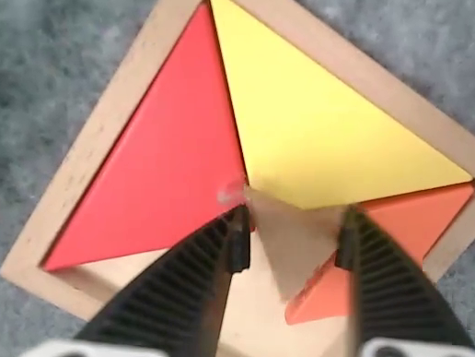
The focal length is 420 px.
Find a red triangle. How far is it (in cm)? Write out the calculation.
Position in the image: (157, 184)
Edges: (122, 133), (217, 191)
Apparent size = √((217 − 122)² + (191 − 133)²) = 111 px
Physical size ≈ 3.4 cm
Depth = focal length × physical size / apparent size = 420 × 3.4 / 111 = 12.9 cm
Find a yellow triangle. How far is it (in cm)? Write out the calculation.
Position in the image: (321, 148)
Edges: (263, 190), (342, 82)
Apparent size = √((342 − 263)² + (190 − 82)²) = 134 px
Physical size ≈ 4.1 cm
Depth = focal length × physical size / apparent size = 420 × 4.1 / 134 = 12.9 cm
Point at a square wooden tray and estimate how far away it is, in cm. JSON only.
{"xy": [258, 342], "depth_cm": 15.4}
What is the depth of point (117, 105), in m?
0.125
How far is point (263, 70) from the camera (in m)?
0.122
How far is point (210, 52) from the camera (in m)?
0.121
